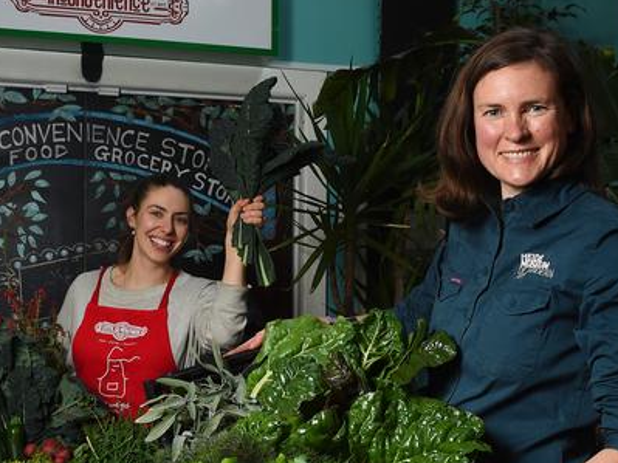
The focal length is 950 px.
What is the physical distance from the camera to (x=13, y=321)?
3210 millimetres

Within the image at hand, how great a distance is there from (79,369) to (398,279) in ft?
4.01

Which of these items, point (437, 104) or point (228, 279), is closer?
point (228, 279)

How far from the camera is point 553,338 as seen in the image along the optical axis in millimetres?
1606

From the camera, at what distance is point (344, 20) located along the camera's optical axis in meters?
3.83

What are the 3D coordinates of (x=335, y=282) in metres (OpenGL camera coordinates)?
(0.10, -0.19, -3.52)

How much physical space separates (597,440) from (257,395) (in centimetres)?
65

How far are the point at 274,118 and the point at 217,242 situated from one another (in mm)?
1475

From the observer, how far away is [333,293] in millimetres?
3566

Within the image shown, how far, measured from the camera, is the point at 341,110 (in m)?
3.46

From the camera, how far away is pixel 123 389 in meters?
3.11

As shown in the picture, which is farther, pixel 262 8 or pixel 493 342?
pixel 262 8

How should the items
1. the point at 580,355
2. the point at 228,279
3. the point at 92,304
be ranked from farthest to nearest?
the point at 92,304 > the point at 228,279 > the point at 580,355

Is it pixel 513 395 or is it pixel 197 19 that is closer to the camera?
pixel 513 395

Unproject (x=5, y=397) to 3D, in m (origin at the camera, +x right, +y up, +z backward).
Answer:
(-0.68, -0.37, -2.11)

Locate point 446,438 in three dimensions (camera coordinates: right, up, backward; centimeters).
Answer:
(22, -33, -153)

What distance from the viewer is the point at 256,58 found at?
3651mm

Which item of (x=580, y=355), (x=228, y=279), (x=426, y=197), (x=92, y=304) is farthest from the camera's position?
(x=92, y=304)

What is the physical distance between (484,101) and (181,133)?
2.04 m

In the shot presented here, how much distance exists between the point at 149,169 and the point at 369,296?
3.17ft

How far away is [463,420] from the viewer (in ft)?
5.12

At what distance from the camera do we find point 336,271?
3778mm

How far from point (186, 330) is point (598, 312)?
1.86 meters
